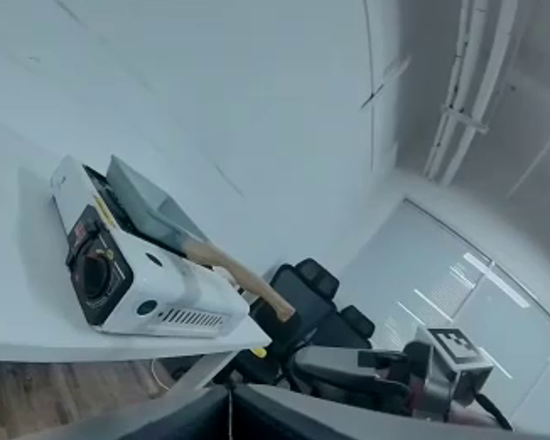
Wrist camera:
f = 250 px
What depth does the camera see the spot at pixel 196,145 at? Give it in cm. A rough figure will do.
About 88 centimeters.
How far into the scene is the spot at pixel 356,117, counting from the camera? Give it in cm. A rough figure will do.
About 164 centimeters.
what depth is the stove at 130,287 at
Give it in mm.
About 195 millimeters.
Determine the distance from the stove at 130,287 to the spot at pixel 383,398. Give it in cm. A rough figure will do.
About 25 centimeters.
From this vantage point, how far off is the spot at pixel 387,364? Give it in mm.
About 212 millimeters.
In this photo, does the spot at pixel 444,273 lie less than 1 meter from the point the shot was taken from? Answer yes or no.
No.
